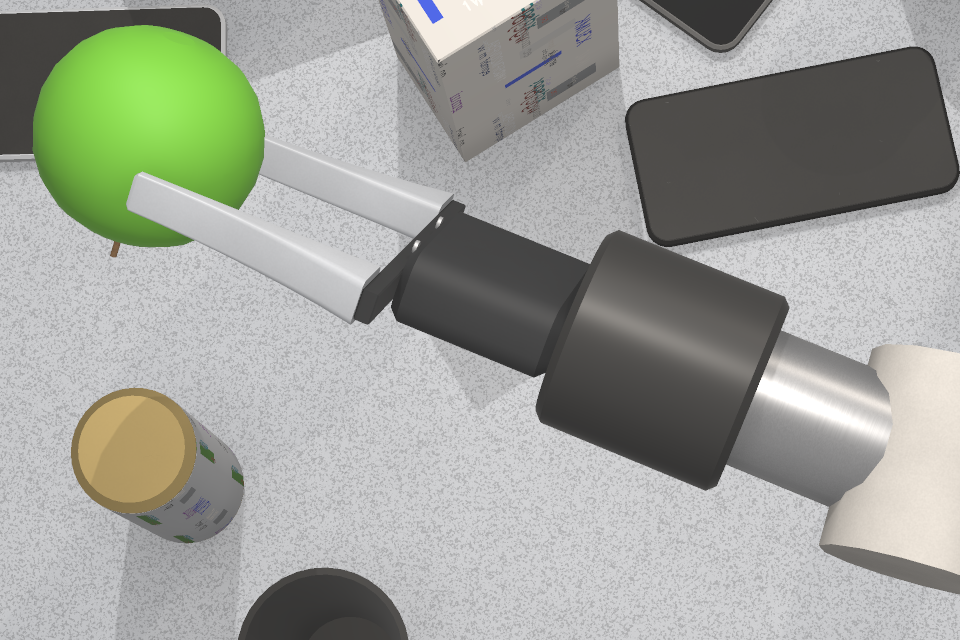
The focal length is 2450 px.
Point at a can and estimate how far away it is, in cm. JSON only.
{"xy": [156, 466], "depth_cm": 101.7}
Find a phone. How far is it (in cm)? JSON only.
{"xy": [791, 146], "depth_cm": 115.4}
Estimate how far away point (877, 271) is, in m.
1.15
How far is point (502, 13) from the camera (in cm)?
101.2
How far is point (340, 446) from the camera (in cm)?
114.9
